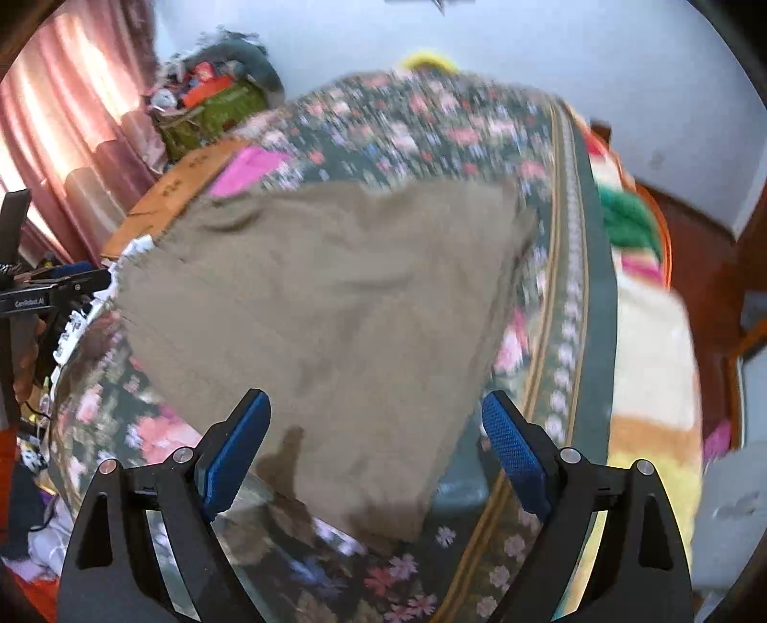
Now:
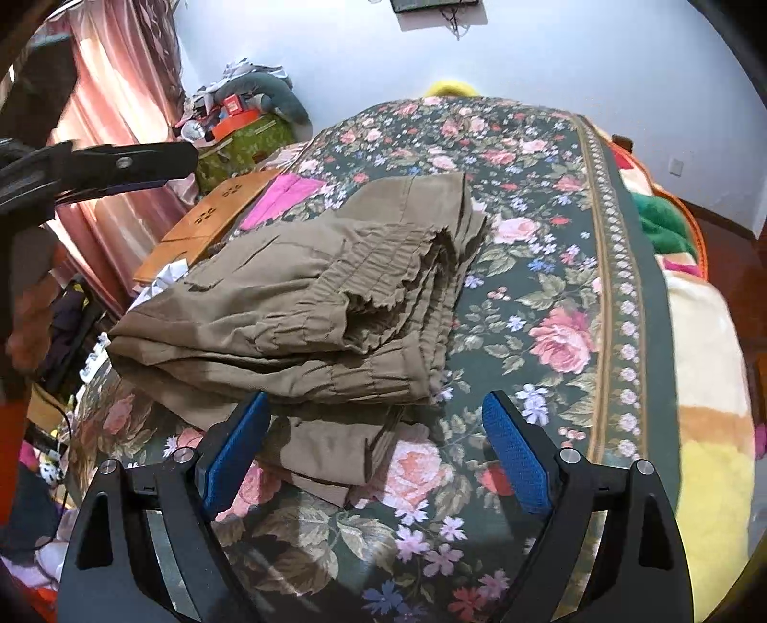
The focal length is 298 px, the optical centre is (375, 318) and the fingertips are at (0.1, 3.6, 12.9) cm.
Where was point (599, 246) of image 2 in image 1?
[553, 239]
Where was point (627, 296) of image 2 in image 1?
[572, 296]
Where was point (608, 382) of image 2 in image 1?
[538, 384]
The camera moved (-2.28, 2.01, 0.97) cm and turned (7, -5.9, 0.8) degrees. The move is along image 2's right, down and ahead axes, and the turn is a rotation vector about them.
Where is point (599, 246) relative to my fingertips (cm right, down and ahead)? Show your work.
Match in image 1: (553, 239)
Lens distortion: too large to triangulate
Depth by eye ≈ 22.0 cm
Right of the camera ≈ 21.7 cm
Down from the camera ≈ -7.0 cm
Offset = (right, down, depth) - fingertips = (21.7, -7.0, 22.0) - (0.1, 3.6, 12.9) = (21.6, -10.6, 9.1) cm
Between the fingers? no
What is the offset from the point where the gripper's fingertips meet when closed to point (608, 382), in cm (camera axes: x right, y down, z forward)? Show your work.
Match in image 1: (538, 384)
Lens distortion: too large to triangulate
Depth by eye ≈ 13.8 cm
Right of the camera ≈ 14.3 cm
Down from the camera ≈ 3.9 cm
Offset = (right, down, depth) - fingertips = (14.3, 3.9, 13.8) - (0.1, 3.6, 12.9) = (14.2, 0.3, 0.9) cm
Between the fingers? no
